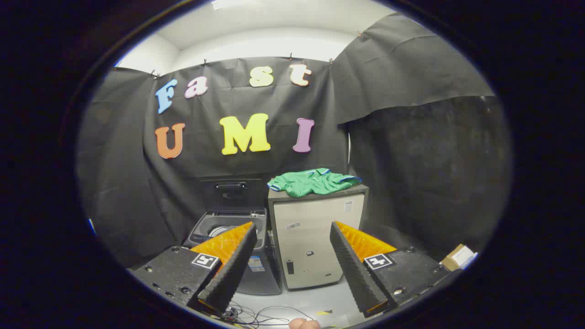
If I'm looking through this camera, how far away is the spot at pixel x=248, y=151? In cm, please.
I'd say 105.9 centimetres.
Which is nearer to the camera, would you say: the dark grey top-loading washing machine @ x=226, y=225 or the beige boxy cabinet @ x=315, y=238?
The beige boxy cabinet is in front.
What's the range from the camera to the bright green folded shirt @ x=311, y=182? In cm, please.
Roughly 61.6 centimetres.
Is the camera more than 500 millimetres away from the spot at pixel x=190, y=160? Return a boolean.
True
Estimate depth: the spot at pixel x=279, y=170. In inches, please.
44.8 inches or so.
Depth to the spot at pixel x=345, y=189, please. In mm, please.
Somewhere near 563 millimetres.
